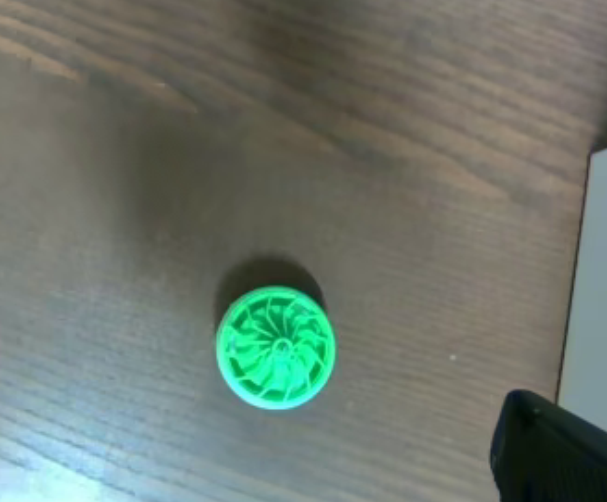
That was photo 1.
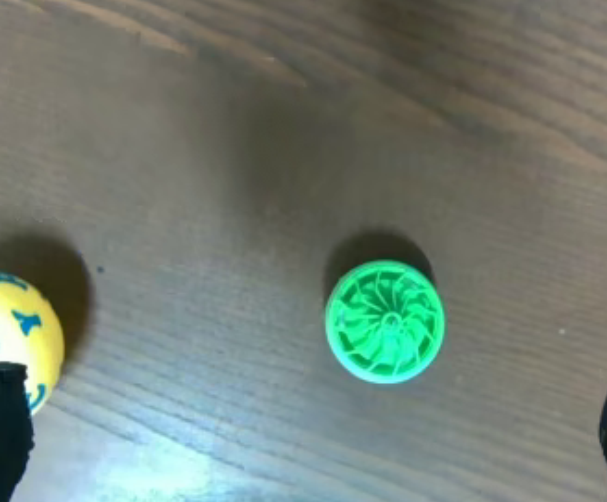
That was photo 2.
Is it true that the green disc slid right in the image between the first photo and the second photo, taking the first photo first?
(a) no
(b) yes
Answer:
(b) yes
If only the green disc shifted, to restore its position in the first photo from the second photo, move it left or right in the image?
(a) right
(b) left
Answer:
(b) left
